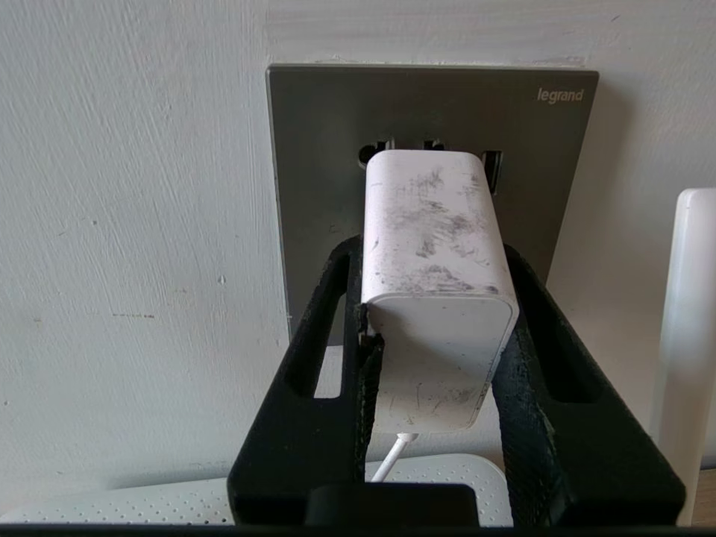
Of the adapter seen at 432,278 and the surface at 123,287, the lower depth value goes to the adapter seen at 432,278.
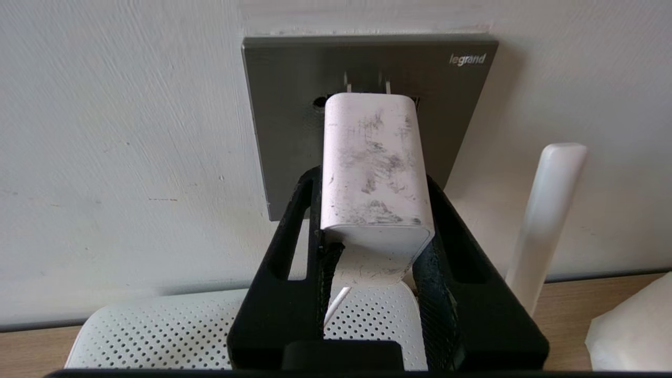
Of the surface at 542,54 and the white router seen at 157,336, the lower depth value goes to the surface at 542,54.
